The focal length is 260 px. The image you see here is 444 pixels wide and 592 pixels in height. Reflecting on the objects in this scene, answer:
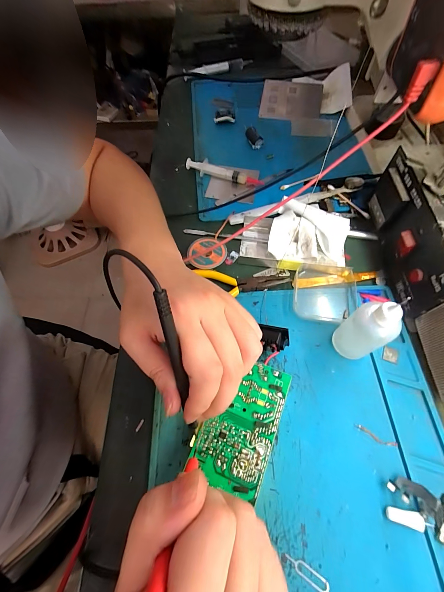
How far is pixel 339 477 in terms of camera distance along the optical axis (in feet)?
0.689

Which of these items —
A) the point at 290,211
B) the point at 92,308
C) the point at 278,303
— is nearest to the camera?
the point at 278,303

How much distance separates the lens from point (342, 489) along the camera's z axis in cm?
20.7

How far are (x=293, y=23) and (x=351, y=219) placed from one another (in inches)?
8.29

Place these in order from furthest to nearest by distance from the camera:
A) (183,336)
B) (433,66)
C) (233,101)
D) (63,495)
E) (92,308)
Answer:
(92,308)
(233,101)
(63,495)
(433,66)
(183,336)

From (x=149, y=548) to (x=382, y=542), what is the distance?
0.605 ft

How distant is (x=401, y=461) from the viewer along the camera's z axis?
0.212 meters

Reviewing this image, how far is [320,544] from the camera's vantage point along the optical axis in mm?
192

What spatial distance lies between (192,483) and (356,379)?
0.189 metres

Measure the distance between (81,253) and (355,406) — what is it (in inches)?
51.25

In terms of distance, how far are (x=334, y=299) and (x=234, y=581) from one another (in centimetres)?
24.1

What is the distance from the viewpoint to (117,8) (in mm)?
627

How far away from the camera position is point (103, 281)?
1222 millimetres

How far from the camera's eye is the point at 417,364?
0.809 feet

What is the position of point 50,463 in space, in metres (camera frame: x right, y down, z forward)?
(-0.226, 0.221, 0.344)

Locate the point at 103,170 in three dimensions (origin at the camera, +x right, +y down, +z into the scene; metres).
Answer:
(-0.141, -0.149, 0.309)

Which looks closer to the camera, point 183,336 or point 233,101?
point 183,336

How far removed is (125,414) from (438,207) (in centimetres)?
33.4

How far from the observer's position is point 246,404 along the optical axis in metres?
0.215

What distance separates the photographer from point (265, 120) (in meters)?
0.438

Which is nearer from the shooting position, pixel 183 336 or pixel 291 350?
pixel 183 336

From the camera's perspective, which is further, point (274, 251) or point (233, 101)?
point (233, 101)

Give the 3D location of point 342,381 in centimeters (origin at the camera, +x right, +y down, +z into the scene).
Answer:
(11.3, 8.0, 24.4)
